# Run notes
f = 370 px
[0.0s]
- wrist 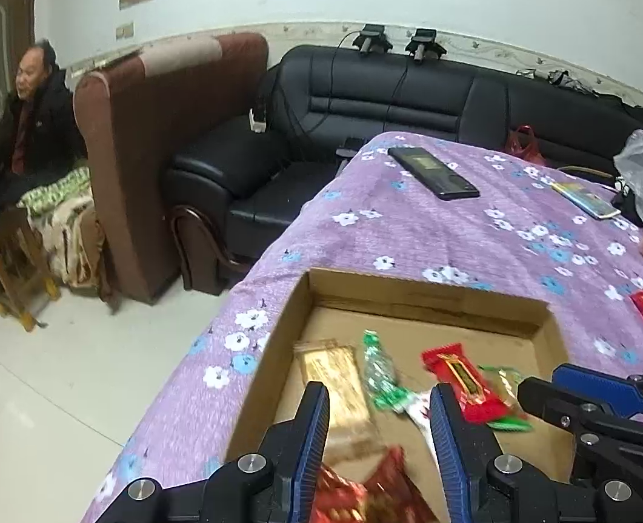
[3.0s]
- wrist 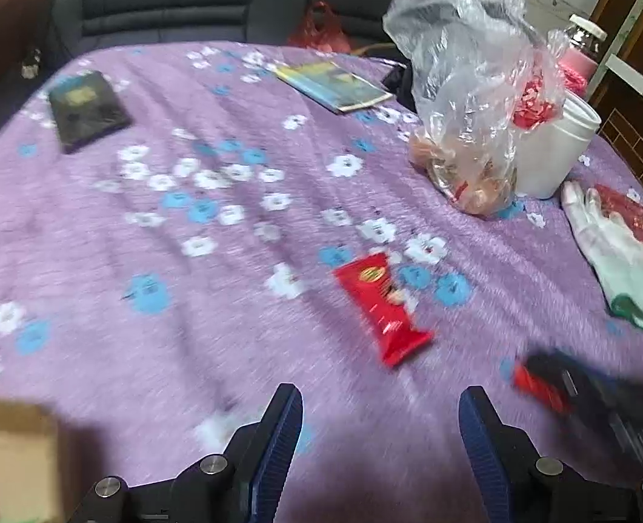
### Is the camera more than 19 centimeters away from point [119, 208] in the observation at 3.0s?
Yes.

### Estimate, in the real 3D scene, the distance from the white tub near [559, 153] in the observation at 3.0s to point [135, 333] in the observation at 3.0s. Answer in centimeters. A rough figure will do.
36 centimeters.

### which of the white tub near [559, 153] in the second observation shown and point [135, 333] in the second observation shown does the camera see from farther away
The white tub near [559, 153] in the second observation shown.

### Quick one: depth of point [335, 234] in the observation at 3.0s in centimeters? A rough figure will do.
25 centimeters.

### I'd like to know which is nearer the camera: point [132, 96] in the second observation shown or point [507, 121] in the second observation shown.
Point [507, 121] in the second observation shown.

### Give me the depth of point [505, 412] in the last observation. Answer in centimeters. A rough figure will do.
18 centimeters.

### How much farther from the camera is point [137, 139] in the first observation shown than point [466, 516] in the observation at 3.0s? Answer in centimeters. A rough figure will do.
93 centimeters.

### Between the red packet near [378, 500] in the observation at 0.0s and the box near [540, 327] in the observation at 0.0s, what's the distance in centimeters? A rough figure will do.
20 centimeters.

